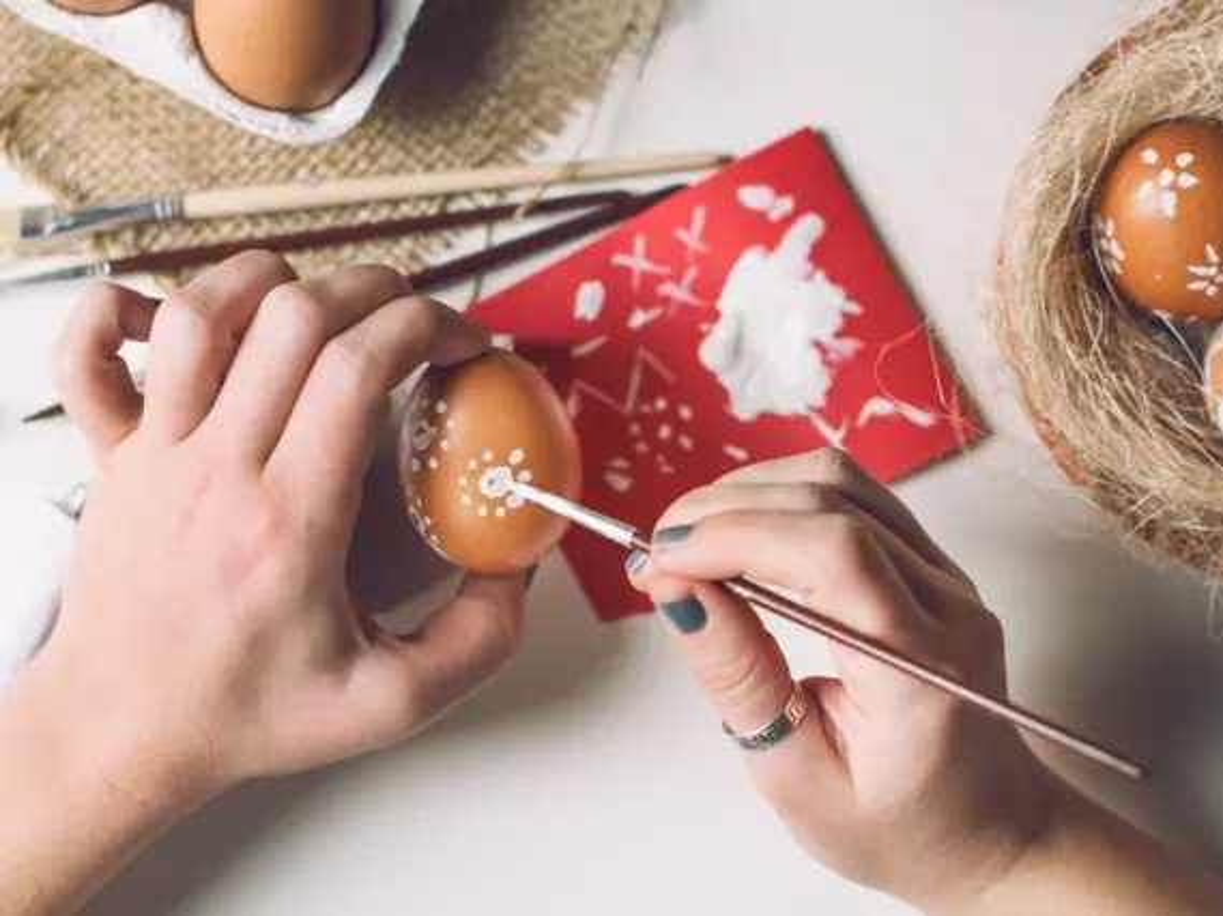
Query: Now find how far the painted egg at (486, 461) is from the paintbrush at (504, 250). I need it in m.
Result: ~0.087 meters.
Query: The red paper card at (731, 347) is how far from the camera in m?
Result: ~0.567 meters.
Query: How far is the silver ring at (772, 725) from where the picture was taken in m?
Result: ~0.486 meters.
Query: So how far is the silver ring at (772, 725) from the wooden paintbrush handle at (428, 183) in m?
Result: ~0.191 meters.
